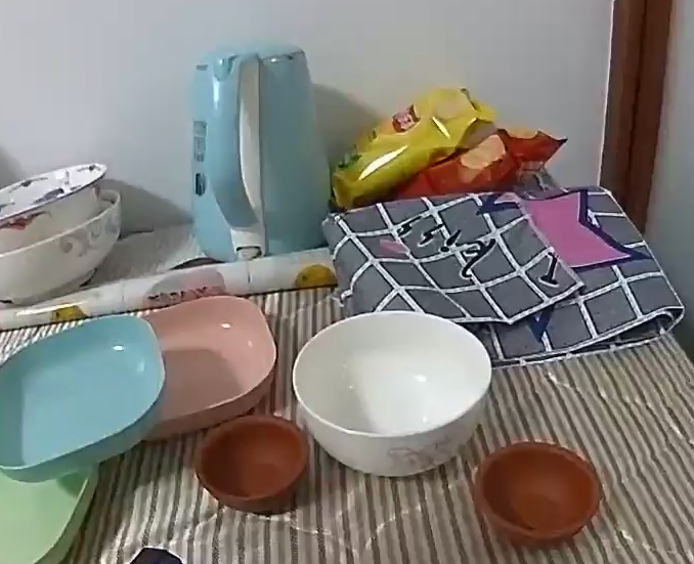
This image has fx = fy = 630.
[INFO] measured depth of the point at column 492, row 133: 618 mm
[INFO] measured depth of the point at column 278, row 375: 483 mm
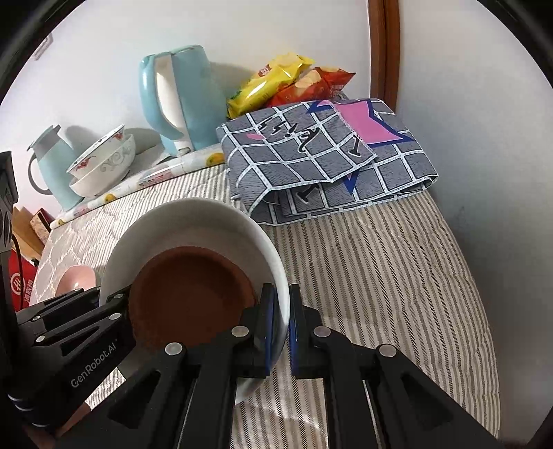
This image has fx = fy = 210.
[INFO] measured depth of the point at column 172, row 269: 115 mm
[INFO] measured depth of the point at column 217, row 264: 119 mm
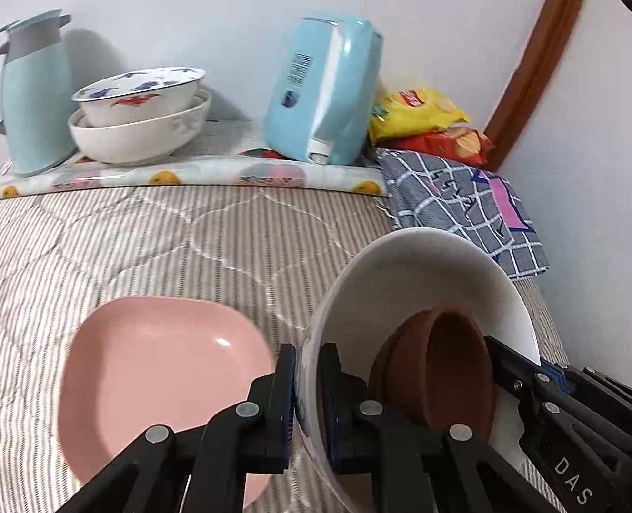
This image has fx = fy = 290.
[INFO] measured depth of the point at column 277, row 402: 77 mm
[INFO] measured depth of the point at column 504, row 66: 424 mm
